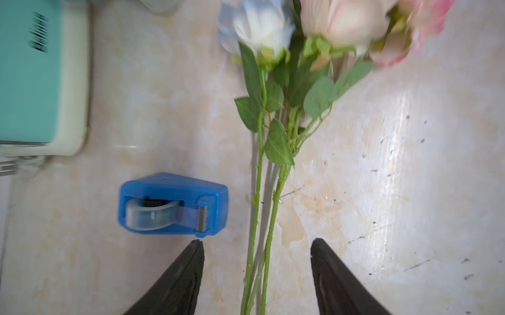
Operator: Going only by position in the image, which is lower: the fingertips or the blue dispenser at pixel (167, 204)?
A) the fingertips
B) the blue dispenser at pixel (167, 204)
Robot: A
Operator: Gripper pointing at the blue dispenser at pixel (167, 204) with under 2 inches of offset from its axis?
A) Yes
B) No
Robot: B
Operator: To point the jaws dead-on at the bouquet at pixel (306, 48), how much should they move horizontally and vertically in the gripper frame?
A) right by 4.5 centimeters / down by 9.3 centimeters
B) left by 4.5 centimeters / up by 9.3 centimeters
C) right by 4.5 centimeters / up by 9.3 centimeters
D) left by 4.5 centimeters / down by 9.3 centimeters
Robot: C
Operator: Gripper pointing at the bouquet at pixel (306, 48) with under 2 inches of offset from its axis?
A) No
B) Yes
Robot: A
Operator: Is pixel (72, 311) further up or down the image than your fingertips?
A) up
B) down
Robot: B
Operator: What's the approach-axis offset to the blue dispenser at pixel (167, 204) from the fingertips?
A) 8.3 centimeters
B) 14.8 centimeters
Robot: A
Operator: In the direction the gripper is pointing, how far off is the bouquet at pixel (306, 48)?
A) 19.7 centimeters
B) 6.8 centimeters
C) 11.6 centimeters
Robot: C
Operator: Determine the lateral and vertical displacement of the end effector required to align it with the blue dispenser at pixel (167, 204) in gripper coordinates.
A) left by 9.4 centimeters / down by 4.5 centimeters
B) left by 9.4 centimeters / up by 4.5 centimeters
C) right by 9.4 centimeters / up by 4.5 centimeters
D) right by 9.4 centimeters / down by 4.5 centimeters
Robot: A
